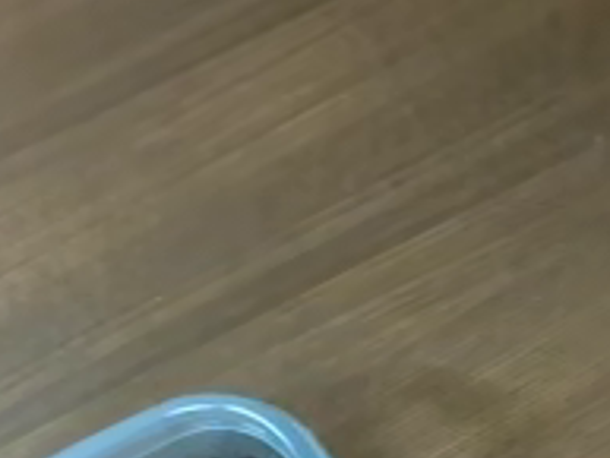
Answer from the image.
What depth does the camera see the spot at pixel (339, 131) at?
1) 85.9 centimeters
2) 21.0 centimeters
3) 42.5 centimeters
3
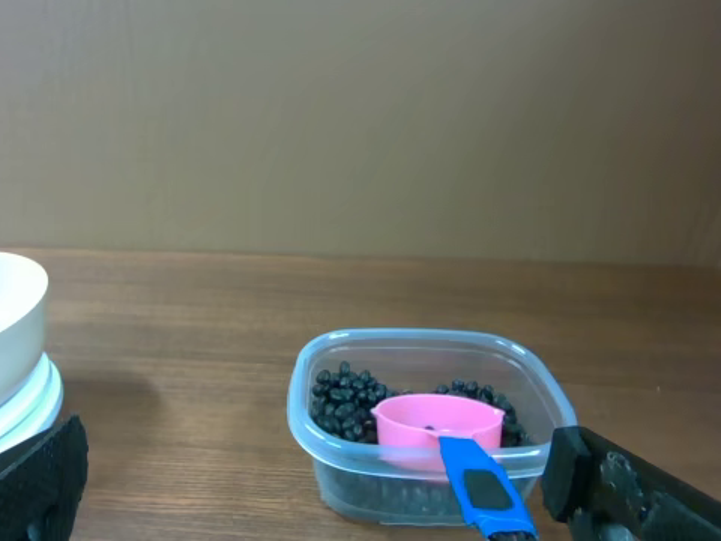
What depth does the camera see the spot at pixel (152, 215) at?
1) 60.0 centimeters
2) 130.6 centimeters
3) 88.5 centimeters
1
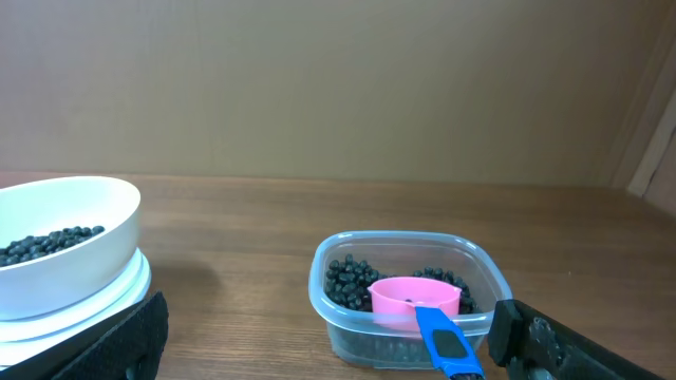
What depth does the camera see the spot at pixel (338, 296) at?
1) 59.3 centimeters
2) 29.3 centimeters
3) 41.6 centimeters
2
